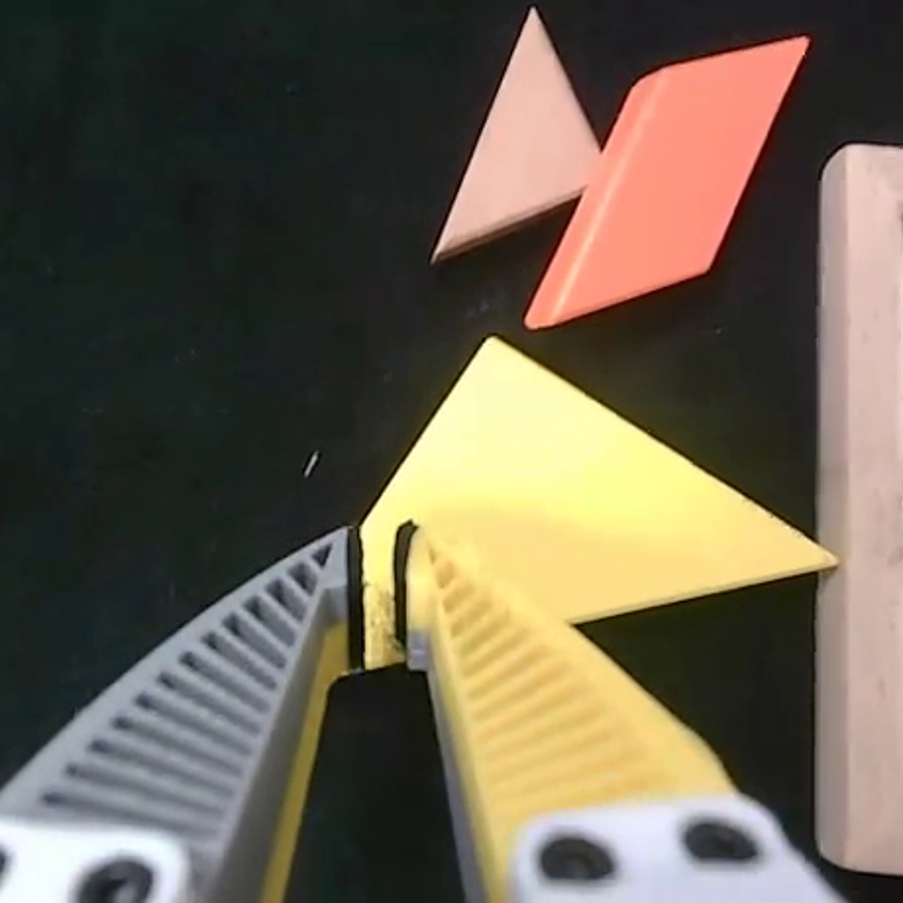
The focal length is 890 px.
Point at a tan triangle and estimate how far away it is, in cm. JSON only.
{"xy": [515, 138], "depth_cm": 15.6}
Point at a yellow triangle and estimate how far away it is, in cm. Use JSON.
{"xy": [585, 493], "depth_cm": 13.3}
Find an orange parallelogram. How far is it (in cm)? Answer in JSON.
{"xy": [664, 179], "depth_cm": 15.0}
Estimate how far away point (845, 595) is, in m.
0.148
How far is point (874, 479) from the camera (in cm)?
15.2
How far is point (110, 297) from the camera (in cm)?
15.5
